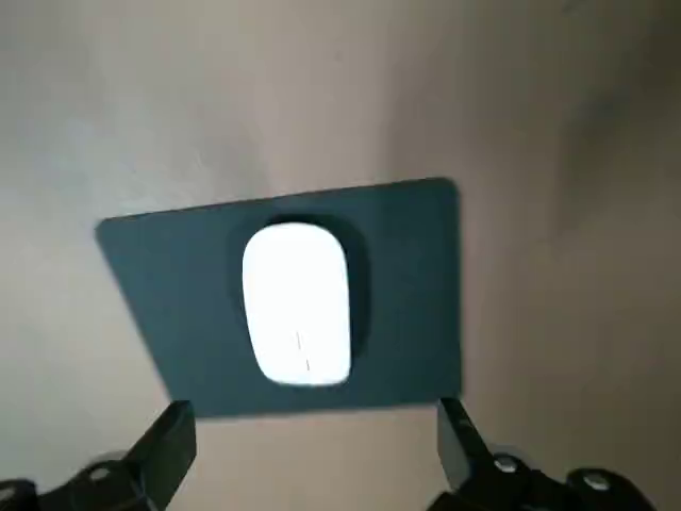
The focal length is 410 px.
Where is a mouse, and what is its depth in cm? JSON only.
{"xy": [298, 300], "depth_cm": 23.9}
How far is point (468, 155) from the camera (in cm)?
21.4
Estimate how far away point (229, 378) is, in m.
0.292
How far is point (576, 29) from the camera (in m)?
0.186
